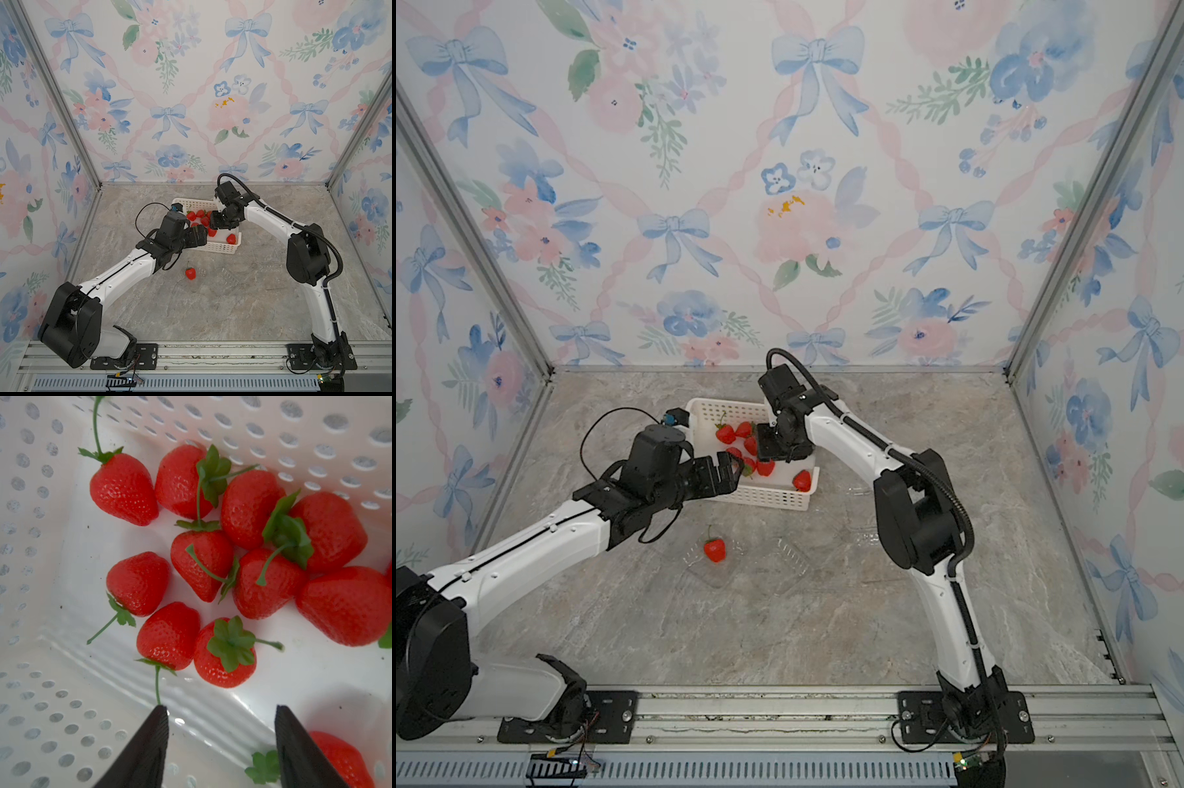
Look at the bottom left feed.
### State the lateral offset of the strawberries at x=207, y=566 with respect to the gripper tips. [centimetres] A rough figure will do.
1 to the left

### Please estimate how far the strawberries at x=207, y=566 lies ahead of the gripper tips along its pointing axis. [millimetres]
57

